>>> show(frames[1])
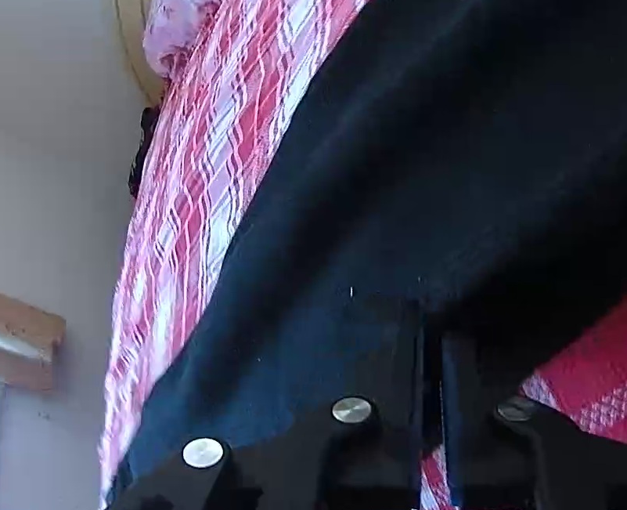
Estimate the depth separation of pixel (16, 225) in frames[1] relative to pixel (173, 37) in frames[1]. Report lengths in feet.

1.6

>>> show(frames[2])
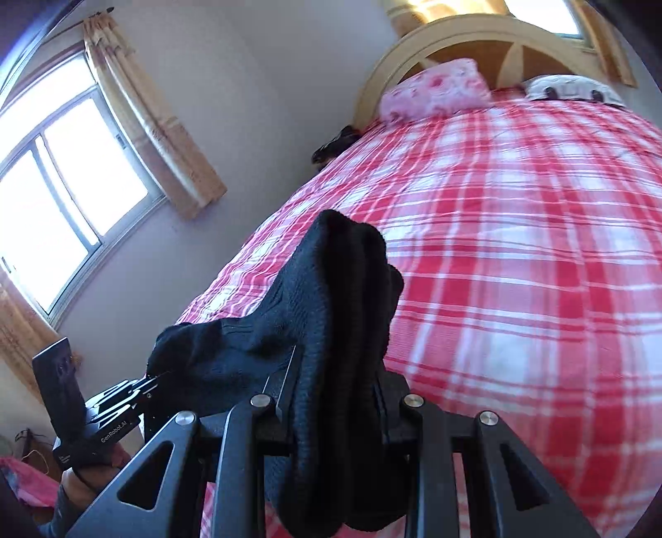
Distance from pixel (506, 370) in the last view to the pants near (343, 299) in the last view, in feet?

0.5

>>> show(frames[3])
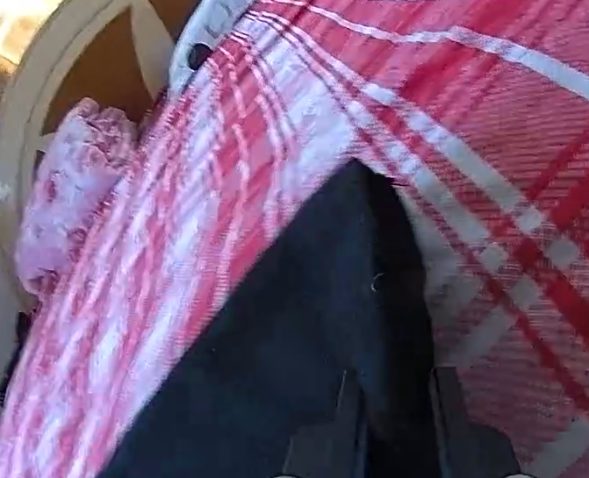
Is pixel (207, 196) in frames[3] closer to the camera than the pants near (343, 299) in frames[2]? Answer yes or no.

No

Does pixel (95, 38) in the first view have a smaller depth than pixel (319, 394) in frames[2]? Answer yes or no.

No

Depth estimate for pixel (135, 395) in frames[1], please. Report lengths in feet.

1.7

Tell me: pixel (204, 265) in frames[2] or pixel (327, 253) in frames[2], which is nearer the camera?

pixel (327, 253) in frames[2]

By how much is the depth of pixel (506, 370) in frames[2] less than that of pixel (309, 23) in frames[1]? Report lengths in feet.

0.6

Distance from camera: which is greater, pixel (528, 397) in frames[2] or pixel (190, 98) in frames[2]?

pixel (190, 98) in frames[2]

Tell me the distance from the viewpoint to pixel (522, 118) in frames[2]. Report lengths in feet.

1.7

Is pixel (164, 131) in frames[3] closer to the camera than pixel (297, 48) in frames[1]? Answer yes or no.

No

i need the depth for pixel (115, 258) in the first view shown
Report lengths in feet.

6.4

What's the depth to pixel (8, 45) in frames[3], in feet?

5.4

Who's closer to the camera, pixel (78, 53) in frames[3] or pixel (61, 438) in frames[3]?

pixel (61, 438) in frames[3]

